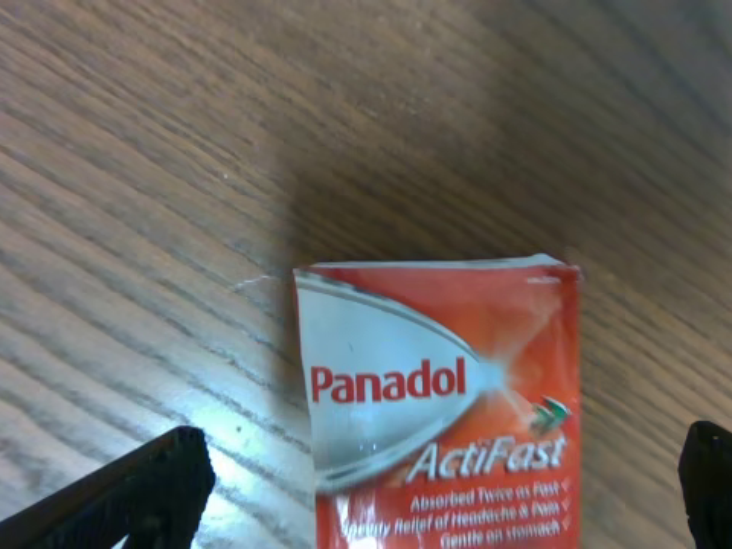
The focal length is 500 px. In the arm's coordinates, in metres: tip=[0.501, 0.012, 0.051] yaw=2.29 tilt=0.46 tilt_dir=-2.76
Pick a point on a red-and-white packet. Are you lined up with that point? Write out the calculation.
Red-and-white packet: pixel (441, 340)
Spot straight below the gripper: (414, 415)
Gap right in the image ≈ 0.007 m
Gap up in the image ≈ 0.017 m
Image right, in the arm's axes = (cos(yaw), sin(yaw)) = (cos(2.29), sin(2.29)) = (-0.659, 0.752)
Image up, in the arm's axes = (-sin(yaw), cos(yaw)) = (-0.752, -0.659)
Move = gap right * image right + gap up * image up = 0.007 * (-0.659, 0.752) + 0.017 * (-0.752, -0.659) = (-0.017, -0.006) m
New position = tip + move = (0.501, 0.012) + (-0.017, -0.006) = (0.484, 0.006) m
Distance to move = sqrt((-0.017)^2 + (-0.006)^2) = 0.018 m
Lined up (within 0.02 m)? 0.018 < 0.02, so yes
